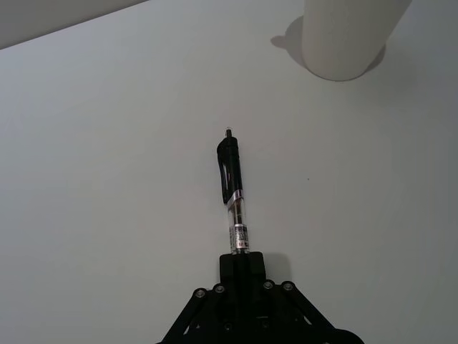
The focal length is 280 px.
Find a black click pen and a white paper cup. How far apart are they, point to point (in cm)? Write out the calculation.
Black click pen: pixel (227, 147), depth ≈ 20.0 cm
White paper cup: pixel (346, 32), depth ≈ 20.0 cm
Difference in the image plane ≈ 11.8 cm
Depth difference = 20.0 - 20.0 = 0.0 cm
Distance = √(difference in the image plane² + depth difference²) = √(11.8² + 0.0²) = 11.8 cm
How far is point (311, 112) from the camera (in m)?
0.23
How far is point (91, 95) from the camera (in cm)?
23.4
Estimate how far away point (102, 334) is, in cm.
16.5
